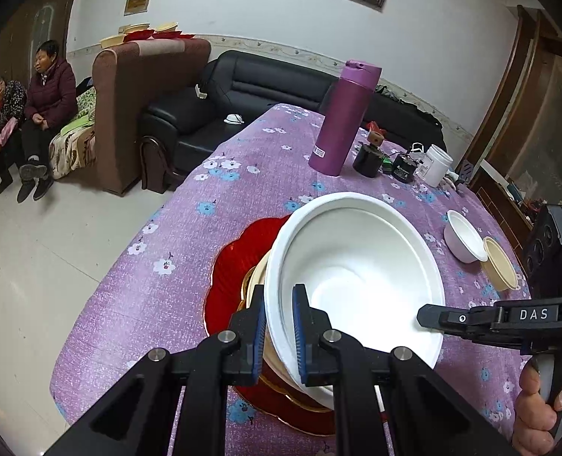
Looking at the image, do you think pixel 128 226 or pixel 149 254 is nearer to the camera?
pixel 149 254

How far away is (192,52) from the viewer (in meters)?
1.15

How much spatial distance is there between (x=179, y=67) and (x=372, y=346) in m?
1.64

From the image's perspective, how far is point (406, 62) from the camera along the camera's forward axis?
3.969 ft

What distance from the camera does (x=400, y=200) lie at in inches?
16.86

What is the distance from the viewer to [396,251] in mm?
174

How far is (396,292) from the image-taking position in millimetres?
168

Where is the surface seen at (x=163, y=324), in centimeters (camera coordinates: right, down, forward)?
(-9.3, 7.7, 15.4)

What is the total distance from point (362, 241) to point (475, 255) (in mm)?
316

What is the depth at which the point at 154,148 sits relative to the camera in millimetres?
1126

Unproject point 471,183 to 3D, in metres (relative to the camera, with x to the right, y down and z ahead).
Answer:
(1.431, -0.341, 1.265)

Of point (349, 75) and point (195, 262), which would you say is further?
point (349, 75)

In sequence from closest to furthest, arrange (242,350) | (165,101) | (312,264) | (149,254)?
(242,350) → (312,264) → (149,254) → (165,101)

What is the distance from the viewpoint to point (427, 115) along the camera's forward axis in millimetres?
1368

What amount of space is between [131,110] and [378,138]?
121.8 centimetres

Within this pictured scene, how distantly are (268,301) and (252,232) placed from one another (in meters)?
0.10

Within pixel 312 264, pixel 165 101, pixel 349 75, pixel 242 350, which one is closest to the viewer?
pixel 242 350

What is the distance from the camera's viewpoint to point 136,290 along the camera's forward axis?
16.5 centimetres

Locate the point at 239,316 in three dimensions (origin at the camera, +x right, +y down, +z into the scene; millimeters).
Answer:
(-18, 38, 92)

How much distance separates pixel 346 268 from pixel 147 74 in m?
1.35

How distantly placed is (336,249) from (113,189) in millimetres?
1507

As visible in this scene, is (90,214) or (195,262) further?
(90,214)

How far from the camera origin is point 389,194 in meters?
0.43
